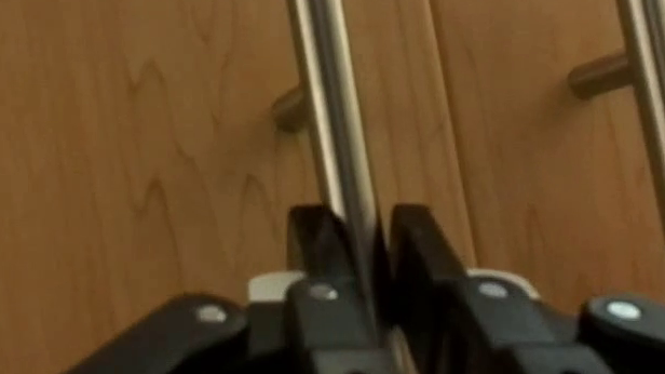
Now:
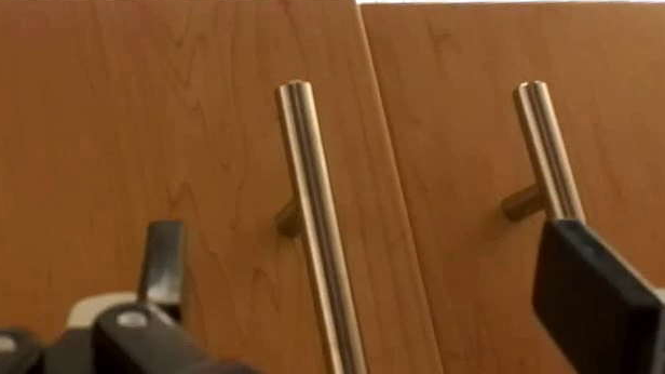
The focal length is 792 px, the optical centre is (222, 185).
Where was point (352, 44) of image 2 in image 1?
out of view
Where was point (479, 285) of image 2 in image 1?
[535, 186]
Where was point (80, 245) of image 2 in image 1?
[6, 151]
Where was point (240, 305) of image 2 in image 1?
[225, 225]
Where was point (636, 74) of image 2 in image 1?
out of view
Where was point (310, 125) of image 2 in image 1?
out of view
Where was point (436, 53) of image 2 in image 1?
out of view
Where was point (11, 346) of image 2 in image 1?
on the gripper
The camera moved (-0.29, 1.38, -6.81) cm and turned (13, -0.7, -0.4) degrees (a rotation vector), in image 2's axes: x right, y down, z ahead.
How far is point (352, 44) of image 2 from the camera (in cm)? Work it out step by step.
Same point in image 1: out of view, so can't triangulate
Depth ~ 29.0 cm
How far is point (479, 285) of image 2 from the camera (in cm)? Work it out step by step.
Same point in image 1: (535, 186)
Lens distortion: small
With the camera's turn undone = (535, 186) rotated by (-13, 0.7, 0.4) degrees = (554, 372)
Shift in y = 372 - 285 = 87 px
Pixels from centre = 372 - 185 = 187 px
Depth = (focal length * move down - pixels from centre * move ahead) / shift = (792 * 1.38 - 187 * (-6.81)) / 87 = (1092.96 - (-1273.47)) / 87 = 2366.43 / 87 = 27.2 cm
